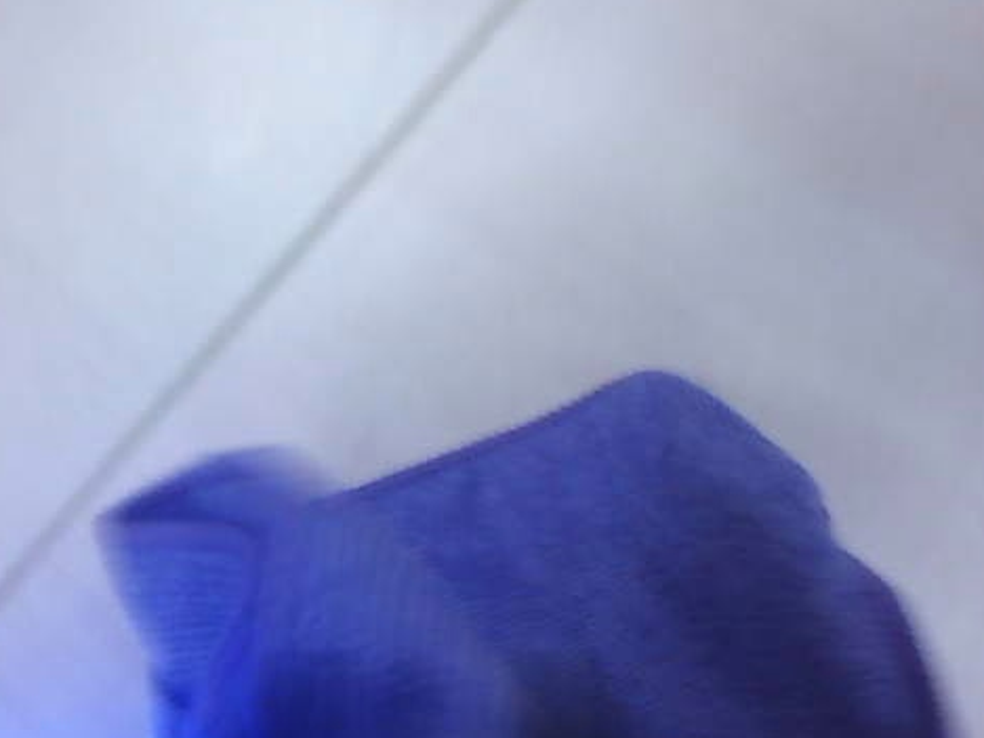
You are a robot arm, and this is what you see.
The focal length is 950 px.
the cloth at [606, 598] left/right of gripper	Right
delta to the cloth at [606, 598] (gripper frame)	0.027 m right, 0.105 m down, 0.098 m forward
